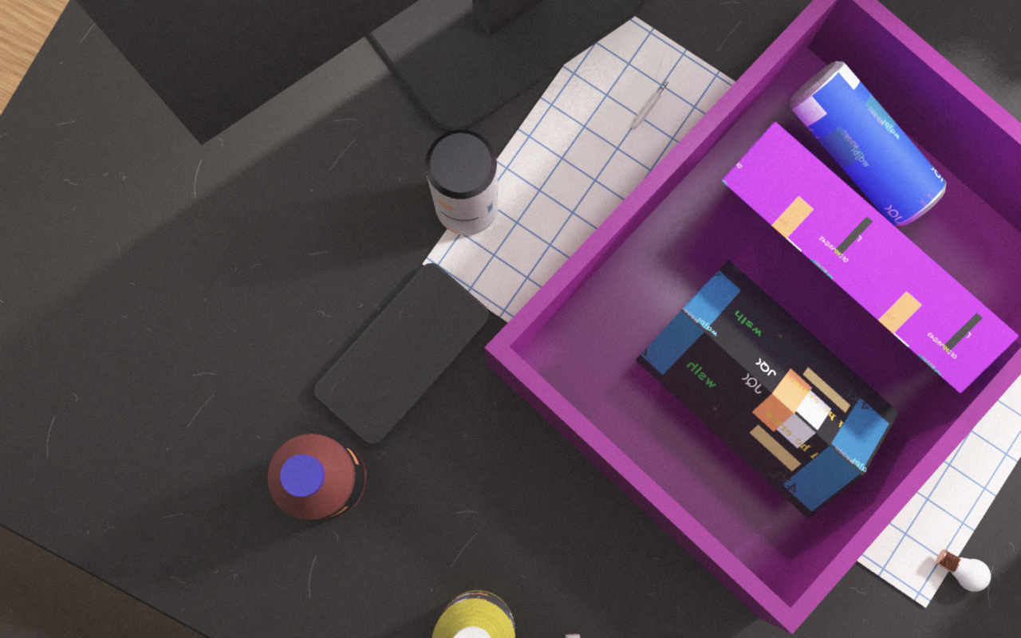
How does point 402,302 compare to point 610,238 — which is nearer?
point 610,238

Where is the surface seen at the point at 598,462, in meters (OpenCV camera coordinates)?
(0.068, 0.111, 0.963)

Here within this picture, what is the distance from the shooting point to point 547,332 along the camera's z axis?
1032 millimetres

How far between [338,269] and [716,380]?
1.082 ft

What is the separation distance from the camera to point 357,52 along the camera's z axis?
1.070m

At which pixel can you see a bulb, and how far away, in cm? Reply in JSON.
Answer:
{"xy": [965, 570], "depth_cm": 98.3}

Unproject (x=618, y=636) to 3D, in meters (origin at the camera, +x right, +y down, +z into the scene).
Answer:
(0.087, 0.255, 0.999)

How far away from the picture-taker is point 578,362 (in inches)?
40.49

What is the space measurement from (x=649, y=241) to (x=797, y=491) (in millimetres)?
242

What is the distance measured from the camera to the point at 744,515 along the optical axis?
1.010 m

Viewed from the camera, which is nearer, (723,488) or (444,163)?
(444,163)

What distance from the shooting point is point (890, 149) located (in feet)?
3.162

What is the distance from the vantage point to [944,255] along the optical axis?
1.042 m

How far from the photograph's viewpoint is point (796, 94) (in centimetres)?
99.0

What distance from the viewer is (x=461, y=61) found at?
105.6 cm

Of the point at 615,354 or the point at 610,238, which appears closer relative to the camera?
the point at 610,238

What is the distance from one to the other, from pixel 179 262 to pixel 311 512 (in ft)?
0.864

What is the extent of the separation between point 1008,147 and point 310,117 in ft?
1.851
